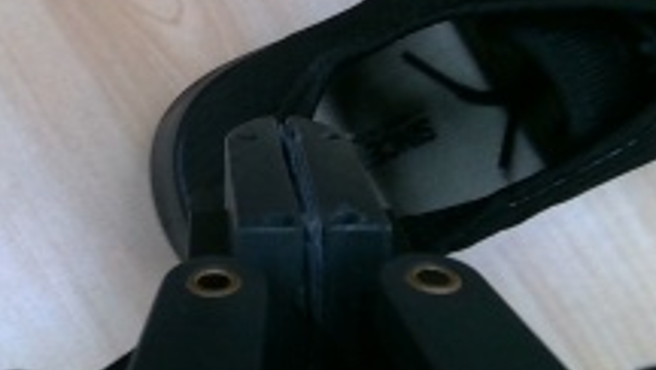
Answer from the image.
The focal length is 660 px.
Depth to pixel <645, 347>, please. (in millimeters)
About 272 millimeters
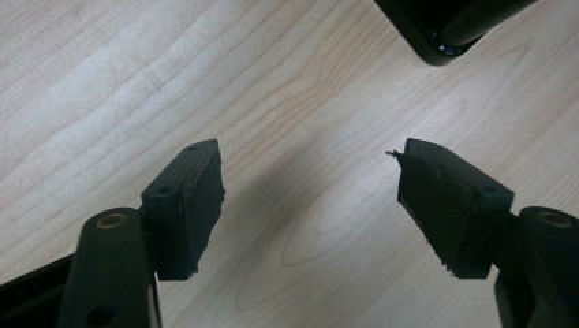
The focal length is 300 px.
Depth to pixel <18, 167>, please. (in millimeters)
About 126 millimeters
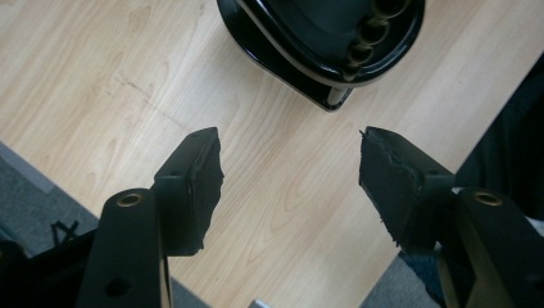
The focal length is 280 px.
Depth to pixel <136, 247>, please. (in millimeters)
About 59 millimeters
